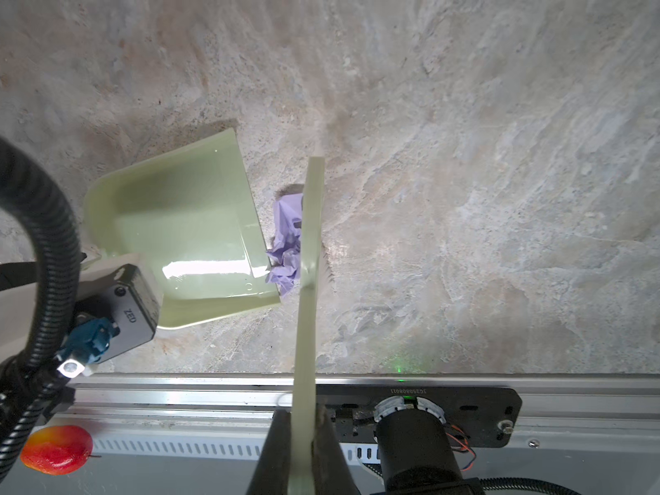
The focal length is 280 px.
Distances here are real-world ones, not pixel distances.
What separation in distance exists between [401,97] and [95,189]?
232 millimetres

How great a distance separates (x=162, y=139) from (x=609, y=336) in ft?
1.248

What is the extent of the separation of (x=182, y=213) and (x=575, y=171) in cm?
27.5

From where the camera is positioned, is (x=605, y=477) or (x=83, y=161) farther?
(x=605, y=477)

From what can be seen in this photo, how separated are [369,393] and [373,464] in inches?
4.15

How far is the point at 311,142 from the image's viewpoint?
0.638ft

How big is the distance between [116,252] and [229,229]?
100mm

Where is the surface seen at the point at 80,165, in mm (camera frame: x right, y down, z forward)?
(-191, -59, 193)

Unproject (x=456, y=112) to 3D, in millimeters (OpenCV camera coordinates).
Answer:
(76, -78, 192)

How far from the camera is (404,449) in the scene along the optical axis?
0.761 feet

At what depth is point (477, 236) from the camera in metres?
0.222

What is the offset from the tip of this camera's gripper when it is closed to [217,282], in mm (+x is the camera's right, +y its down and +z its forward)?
(-86, -27, 142)

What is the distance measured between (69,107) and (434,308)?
1.021 ft

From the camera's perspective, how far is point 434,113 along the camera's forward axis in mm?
191

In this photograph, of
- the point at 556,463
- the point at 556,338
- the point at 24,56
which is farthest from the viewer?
the point at 556,463

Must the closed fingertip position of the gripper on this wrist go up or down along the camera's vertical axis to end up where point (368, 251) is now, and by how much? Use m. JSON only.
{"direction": "up", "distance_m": 0.053}

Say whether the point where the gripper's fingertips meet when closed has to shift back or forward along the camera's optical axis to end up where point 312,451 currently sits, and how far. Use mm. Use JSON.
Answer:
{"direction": "back", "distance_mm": 17}

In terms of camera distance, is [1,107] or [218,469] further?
[218,469]

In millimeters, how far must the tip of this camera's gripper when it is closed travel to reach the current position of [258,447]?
282

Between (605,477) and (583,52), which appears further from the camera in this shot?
(605,477)

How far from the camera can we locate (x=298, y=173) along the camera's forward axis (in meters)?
0.201

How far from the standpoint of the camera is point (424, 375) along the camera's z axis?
27.0 centimetres

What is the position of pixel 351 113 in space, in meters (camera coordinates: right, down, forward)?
(0.012, -0.080, 0.189)

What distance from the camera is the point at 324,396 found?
0.871 feet

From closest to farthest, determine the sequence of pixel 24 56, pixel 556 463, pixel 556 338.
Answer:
pixel 24 56
pixel 556 338
pixel 556 463

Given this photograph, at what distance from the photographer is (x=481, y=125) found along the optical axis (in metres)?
0.195

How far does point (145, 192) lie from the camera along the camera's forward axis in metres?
0.201
